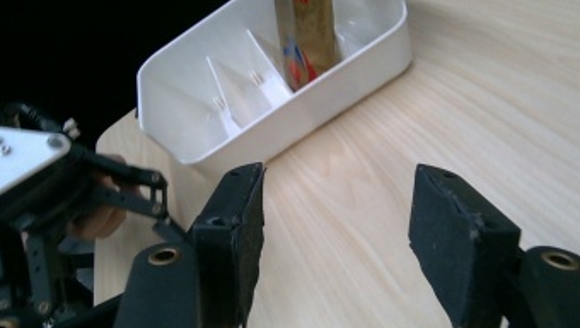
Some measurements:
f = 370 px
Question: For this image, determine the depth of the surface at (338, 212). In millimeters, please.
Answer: 270 mm

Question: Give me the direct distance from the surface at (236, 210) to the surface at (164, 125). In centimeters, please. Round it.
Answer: 28 cm

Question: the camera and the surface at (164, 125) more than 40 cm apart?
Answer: no

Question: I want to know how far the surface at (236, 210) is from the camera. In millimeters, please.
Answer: 77 mm

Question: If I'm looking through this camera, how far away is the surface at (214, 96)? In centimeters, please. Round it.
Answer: 42 cm

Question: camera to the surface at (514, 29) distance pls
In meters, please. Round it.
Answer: 0.30 m

